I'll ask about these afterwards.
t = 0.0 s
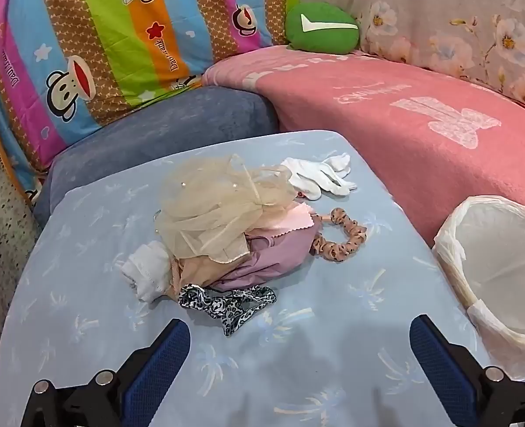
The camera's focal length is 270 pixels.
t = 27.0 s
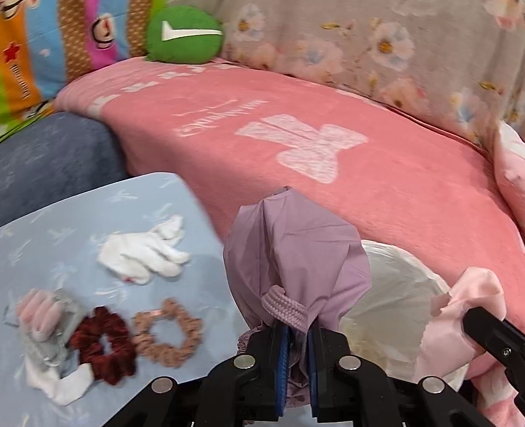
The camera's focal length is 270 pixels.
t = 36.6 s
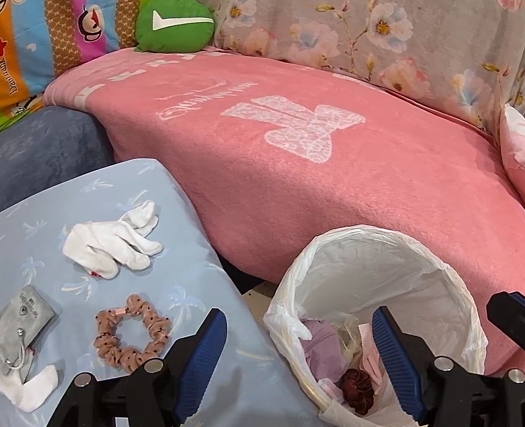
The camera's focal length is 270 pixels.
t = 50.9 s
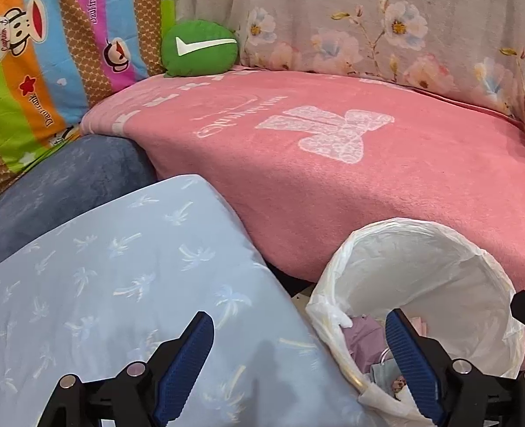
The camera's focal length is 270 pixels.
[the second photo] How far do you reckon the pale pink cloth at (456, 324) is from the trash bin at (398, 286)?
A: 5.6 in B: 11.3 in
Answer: B: 11.3 in
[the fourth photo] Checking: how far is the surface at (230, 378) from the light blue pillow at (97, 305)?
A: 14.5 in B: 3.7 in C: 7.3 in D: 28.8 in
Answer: C: 7.3 in
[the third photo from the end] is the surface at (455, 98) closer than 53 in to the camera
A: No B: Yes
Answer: B: Yes
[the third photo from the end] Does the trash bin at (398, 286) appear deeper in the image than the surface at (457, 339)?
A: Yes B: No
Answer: A: Yes
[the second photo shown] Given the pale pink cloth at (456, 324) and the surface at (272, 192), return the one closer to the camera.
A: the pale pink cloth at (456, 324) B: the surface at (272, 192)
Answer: A: the pale pink cloth at (456, 324)
